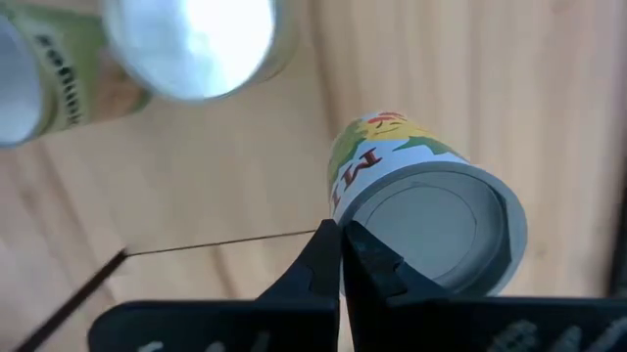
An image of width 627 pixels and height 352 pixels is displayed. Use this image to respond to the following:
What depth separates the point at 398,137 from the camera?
0.13m

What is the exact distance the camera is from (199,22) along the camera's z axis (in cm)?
12.4

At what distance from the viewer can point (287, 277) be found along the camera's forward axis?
6.6cm

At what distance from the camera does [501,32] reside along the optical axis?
256mm

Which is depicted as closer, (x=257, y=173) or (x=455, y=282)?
(x=455, y=282)

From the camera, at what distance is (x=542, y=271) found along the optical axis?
1.093ft

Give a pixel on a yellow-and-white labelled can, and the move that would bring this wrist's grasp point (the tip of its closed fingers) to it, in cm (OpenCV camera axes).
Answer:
(431, 220), offset (3.4, -0.3, 0.8)

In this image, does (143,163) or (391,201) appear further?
(143,163)

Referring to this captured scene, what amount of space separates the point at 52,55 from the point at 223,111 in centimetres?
13.8

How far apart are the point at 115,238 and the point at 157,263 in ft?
0.16

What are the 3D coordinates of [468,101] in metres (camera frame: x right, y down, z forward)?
(0.138, -0.067, 0.275)

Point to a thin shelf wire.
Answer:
(225, 242)

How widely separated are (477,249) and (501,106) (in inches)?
8.15

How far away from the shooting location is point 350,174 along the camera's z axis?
0.12 meters

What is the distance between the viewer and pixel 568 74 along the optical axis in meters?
0.27

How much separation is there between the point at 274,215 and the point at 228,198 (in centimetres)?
4.8

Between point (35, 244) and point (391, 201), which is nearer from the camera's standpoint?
point (391, 201)

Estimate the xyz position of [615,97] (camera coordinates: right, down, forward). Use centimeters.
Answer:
(26.4, -7.0, 27.2)

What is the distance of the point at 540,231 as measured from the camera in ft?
1.04
